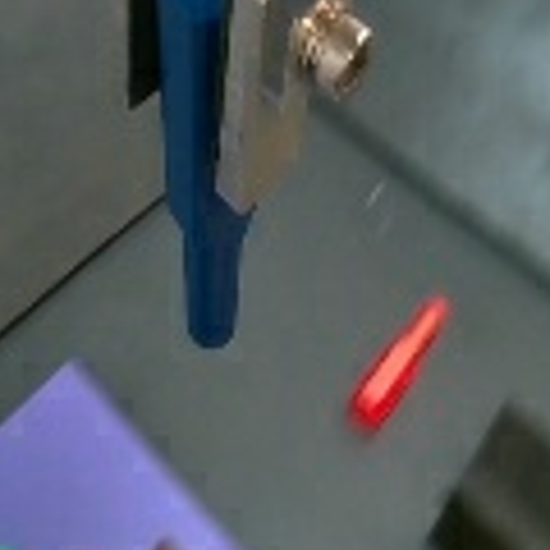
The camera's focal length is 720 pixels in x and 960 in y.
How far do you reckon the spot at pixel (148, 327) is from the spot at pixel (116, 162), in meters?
Best guess: 0.104 meters.

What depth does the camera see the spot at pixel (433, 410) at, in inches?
Estimated at 20.8 inches.

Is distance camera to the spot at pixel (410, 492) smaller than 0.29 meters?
no

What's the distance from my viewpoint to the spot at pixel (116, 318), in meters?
The camera is 0.510 meters from the spot at pixel (116, 318).

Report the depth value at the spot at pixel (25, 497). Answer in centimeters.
Roughly 36.5 centimeters.

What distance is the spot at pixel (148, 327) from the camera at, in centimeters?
51.3 centimeters, roughly.

